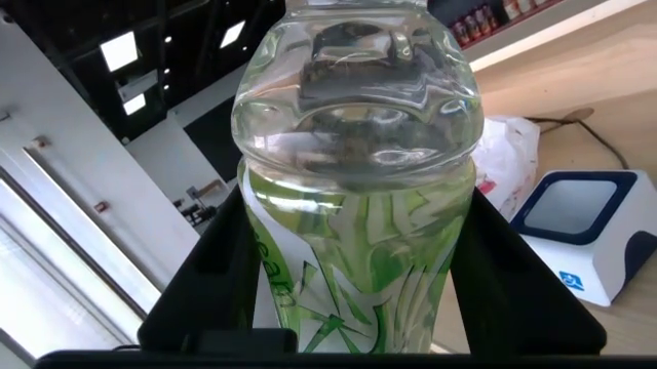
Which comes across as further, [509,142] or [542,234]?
[509,142]

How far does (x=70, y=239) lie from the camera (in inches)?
115.33

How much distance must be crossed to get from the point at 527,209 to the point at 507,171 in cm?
17.7

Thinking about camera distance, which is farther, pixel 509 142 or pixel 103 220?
pixel 103 220

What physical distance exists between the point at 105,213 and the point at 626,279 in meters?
3.480

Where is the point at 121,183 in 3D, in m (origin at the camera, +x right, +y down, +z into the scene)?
(-1.789, -0.008, 2.922)

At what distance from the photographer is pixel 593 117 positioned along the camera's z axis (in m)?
0.549

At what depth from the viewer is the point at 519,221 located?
35.9cm

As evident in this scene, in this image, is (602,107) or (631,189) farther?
(602,107)

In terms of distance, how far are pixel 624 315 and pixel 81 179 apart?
3436 millimetres

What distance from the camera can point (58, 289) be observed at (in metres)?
2.771

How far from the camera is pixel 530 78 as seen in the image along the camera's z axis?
64.2cm

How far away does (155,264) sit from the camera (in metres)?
3.178

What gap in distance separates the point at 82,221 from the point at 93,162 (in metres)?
0.599

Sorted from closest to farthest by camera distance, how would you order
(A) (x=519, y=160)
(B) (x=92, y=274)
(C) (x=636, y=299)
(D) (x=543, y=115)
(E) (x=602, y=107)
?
(C) (x=636, y=299), (A) (x=519, y=160), (E) (x=602, y=107), (D) (x=543, y=115), (B) (x=92, y=274)

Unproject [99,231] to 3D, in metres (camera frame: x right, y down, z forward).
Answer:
(-2.041, 0.415, 3.000)

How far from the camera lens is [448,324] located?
1.267 ft

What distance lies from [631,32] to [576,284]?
42.7 cm

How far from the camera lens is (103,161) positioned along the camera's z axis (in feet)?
9.298

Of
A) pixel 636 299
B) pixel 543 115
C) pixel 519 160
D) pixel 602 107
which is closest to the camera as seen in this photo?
pixel 636 299

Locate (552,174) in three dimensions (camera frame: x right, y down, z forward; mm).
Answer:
(253, -11, 374)

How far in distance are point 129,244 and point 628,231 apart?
11.393 feet

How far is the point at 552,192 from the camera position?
1.170 feet
